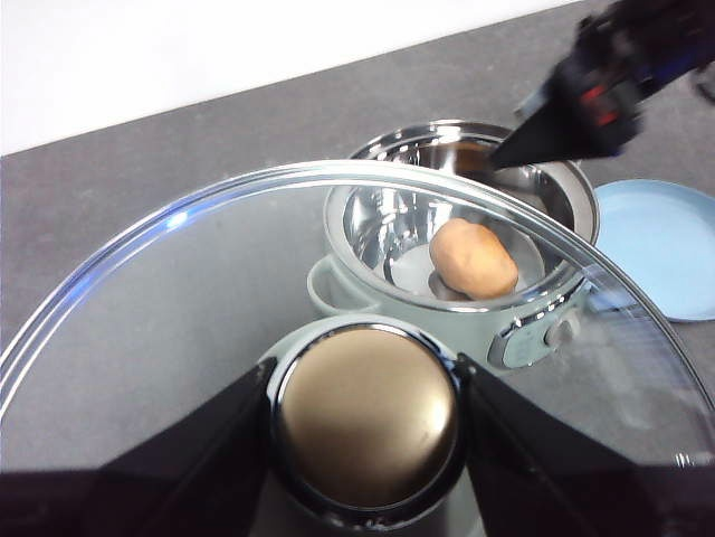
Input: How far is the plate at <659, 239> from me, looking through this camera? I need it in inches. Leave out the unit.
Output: 22.2
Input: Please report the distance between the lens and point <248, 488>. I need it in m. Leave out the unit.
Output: 0.103
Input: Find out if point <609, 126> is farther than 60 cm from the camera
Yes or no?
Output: No
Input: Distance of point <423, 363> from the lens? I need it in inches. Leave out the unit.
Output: 4.2
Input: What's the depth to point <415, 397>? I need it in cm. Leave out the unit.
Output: 10.4
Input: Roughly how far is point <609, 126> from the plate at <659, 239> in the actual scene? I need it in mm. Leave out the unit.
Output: 315
